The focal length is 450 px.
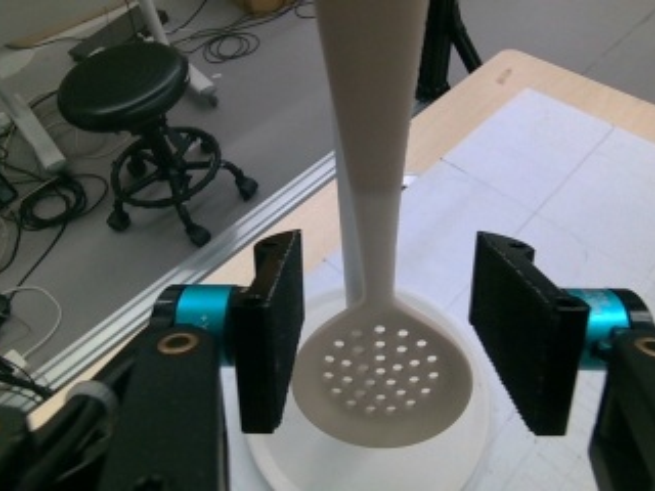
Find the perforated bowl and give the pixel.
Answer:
(383, 375)

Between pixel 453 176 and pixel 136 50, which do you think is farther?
pixel 136 50

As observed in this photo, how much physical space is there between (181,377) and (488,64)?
0.739 metres

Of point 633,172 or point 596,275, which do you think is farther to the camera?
point 633,172

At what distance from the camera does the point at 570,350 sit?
0.246ft

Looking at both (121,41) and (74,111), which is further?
(121,41)

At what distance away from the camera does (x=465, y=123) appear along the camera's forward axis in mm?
594

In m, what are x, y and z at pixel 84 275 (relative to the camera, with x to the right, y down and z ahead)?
(-0.707, 0.087, 1.321)

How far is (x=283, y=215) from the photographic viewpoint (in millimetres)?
1374

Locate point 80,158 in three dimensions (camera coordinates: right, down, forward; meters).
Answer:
(-0.880, -0.311, 1.617)

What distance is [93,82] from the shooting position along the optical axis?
3.529 feet

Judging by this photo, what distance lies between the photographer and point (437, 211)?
1.631ft

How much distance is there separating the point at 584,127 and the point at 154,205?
1070 millimetres

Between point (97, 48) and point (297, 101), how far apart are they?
1.051 metres

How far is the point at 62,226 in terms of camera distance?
1.435 meters

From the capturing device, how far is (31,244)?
4.598 feet

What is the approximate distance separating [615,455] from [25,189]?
5.942ft

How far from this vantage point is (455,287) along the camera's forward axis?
440mm
